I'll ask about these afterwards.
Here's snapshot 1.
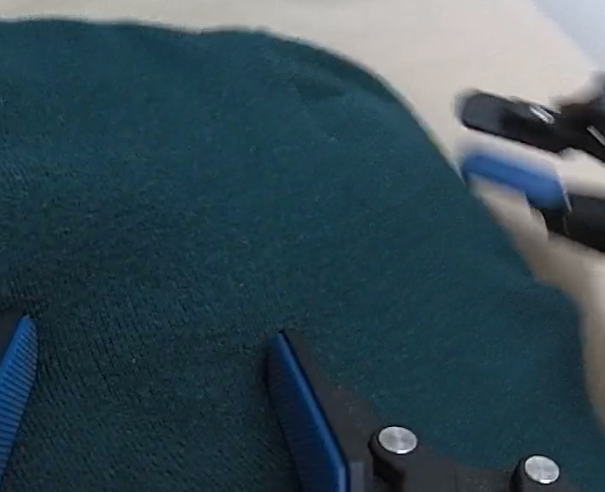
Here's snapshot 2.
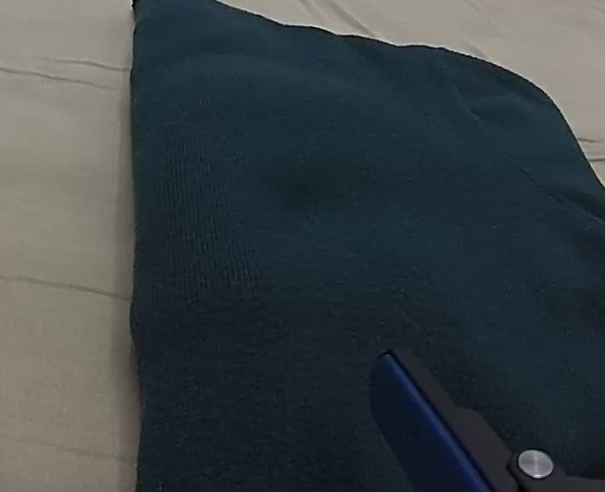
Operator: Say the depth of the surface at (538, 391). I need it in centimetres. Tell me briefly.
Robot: I'd estimate 17.5 cm.
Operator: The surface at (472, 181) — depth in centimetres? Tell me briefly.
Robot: Approximately 23.0 cm.
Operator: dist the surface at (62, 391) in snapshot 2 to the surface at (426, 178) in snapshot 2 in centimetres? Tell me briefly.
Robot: They're about 16.7 cm apart.
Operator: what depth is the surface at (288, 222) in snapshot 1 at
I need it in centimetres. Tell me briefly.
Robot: It's 14.9 cm away.
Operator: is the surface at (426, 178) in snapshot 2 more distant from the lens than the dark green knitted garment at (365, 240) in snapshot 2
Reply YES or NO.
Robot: YES
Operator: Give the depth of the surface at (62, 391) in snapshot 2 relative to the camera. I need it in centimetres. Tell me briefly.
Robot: Roughly 15.7 cm.
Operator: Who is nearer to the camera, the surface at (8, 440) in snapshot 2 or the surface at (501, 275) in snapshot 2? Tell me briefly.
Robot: The surface at (8, 440) in snapshot 2, it seems.
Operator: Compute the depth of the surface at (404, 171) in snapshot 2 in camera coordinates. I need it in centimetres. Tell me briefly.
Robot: About 22.1 cm.
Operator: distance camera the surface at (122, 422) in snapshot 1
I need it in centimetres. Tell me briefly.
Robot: Maybe 9.8 cm.
